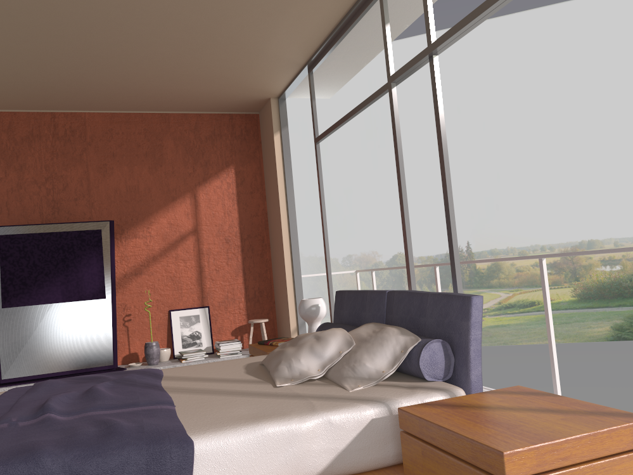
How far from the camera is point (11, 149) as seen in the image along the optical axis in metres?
6.09

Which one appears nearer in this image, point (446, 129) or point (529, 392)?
point (529, 392)

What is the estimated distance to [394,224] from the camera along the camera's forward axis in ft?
75.9

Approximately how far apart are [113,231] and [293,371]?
3.87 meters

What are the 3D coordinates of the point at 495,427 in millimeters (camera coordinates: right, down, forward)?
(566, 600, 1774)

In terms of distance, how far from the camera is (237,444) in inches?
79.6

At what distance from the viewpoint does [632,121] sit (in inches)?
797

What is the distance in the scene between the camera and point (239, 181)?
688cm

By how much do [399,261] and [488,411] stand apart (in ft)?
69.7

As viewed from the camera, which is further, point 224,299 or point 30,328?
point 224,299

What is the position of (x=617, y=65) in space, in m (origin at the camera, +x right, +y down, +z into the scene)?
(10.95, -6.27, 20.47)

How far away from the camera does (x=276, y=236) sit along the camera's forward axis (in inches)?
262

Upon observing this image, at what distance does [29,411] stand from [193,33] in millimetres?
3290

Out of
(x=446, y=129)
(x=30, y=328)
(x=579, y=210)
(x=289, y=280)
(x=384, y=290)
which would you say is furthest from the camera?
(x=446, y=129)

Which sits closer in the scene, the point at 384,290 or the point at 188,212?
the point at 384,290

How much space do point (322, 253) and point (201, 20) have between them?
65.5ft

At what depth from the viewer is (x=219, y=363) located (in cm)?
366

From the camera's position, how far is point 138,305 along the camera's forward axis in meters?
6.38

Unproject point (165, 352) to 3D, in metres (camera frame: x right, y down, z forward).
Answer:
(-1.67, 1.27, 6.19)

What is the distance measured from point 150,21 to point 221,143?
2537 millimetres

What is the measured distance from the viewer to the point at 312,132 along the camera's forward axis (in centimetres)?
2451

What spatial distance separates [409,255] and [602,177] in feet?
63.9

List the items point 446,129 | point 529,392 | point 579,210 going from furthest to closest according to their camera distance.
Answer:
point 446,129 → point 579,210 → point 529,392
